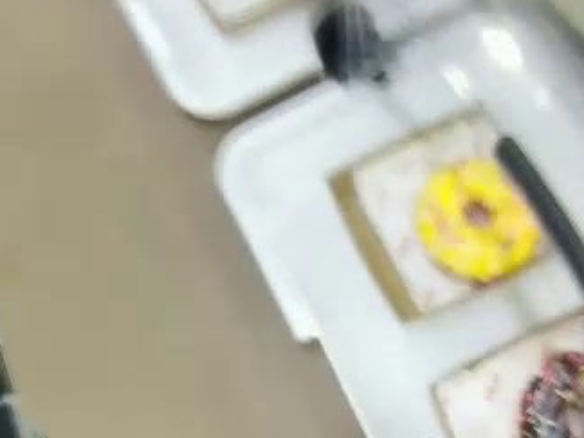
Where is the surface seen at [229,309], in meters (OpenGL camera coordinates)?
(-0.049, -0.071, -0.512)

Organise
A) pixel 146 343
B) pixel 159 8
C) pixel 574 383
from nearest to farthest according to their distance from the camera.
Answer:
pixel 574 383 < pixel 146 343 < pixel 159 8

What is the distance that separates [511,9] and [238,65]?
25.9cm

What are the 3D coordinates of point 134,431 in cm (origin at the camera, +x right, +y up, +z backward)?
(-12.2, -16.7, -48.5)

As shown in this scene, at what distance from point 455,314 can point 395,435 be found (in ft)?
0.33

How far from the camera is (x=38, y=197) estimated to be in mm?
585

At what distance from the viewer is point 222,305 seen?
0.51 m

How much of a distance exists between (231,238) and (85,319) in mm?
142

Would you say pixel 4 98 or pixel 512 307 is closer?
pixel 512 307

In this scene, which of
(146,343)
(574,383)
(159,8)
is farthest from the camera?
(159,8)

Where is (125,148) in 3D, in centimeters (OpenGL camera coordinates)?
(-15.2, 6.6, -58.7)

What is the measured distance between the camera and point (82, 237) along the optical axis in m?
0.56

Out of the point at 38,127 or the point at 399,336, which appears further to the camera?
the point at 38,127

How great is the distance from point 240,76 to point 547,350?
13.63 inches

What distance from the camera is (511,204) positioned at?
1.552 ft

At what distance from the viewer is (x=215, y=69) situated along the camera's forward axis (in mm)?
589

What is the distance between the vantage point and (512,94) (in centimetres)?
54.4

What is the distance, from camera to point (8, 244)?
0.57 meters

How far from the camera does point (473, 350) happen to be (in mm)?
464

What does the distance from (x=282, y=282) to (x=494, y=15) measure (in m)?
0.32

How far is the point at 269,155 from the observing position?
0.55 m

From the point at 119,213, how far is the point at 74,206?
1.89 inches

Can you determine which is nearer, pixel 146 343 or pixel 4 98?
pixel 146 343
